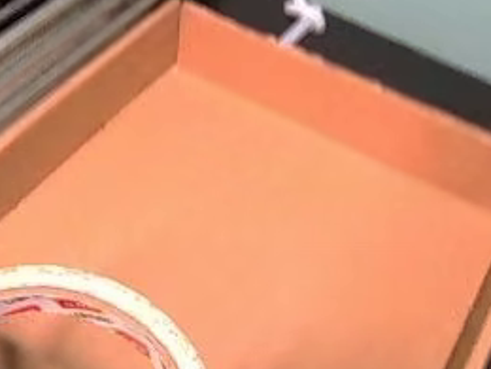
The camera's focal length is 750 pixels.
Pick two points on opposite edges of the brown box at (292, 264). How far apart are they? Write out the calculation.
True size ≈ 20.0 cm
Edges: (8, 129), (485, 357)
Size in pixels = √((485 - 8)² + (357 - 129)²) = 529 px
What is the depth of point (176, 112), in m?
0.38
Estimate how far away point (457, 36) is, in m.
0.42
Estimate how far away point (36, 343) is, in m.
0.28
